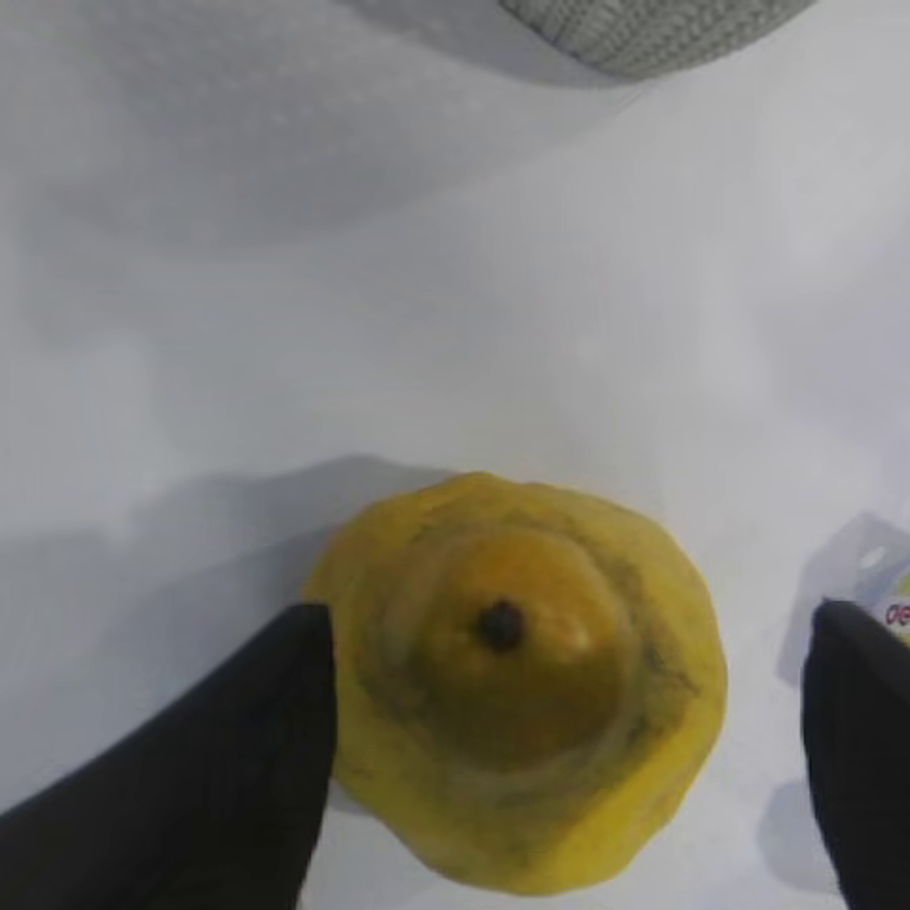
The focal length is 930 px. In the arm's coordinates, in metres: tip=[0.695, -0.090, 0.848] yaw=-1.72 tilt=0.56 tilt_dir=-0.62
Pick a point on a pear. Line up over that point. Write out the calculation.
Pear: at (518, 685)
Where the gripper would land: (572, 668)
Gap right in the image ≈ -0.008 m
Gap up in the image ≈ -0.001 m
Image right, in the arm's axes = (cos(yaw), sin(yaw)) = (cos(-1.72), sin(-1.72)) = (-0.149, -0.989)
Image up, in the arm's axes = (-sin(yaw), cos(yaw)) = (0.989, -0.149)
Move = gap right · image right + gap up · image up = -0.008 · (-0.149, -0.989) + (-0.001) · (0.989, -0.149) = (0.000, 0.008) m
Goal = tip + move = (0.695, -0.090) + (0.000, 0.008) = (0.695, -0.082) m
Length of the move = √(0.000² + 0.008²) = 0.008 m
Lined up already (within 0.02 m)? 0.008 < 0.02, so yes
